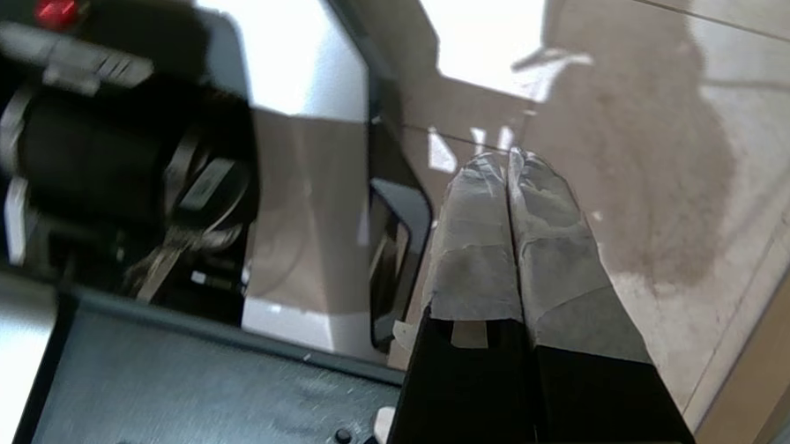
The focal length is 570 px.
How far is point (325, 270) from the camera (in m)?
0.484
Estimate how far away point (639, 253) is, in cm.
72.6
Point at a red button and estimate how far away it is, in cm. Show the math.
Location: (56, 6)
Edges: (35, 8), (78, 8)
Apparent size = 78 - 35 = 43 px
Real size ≈ 3.0 cm
Distance = focal length × real size / apparent size = 570 × 3.0 / 43 = 39.8 cm
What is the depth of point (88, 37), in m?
0.425
